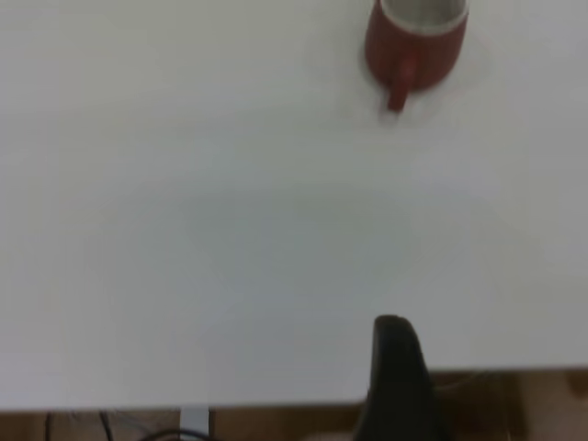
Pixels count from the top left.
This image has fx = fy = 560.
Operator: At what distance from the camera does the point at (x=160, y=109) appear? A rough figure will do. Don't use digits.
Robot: Five hundred seventy-two millimetres
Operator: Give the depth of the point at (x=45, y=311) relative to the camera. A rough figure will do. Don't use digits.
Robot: Four hundred ninety-nine millimetres
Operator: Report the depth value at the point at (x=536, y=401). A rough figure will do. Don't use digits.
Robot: One thousand three hundred twenty-two millimetres
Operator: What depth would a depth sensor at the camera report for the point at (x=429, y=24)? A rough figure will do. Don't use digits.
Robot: Five hundred fifty-eight millimetres
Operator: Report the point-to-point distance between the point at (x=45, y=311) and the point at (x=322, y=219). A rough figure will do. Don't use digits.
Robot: Two hundred sixty millimetres
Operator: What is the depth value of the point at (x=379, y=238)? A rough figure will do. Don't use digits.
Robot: Five hundred twenty-two millimetres
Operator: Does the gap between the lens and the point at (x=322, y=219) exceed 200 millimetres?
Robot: Yes
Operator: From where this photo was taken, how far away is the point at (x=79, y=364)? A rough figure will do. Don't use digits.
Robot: Four hundred eighty-three millimetres
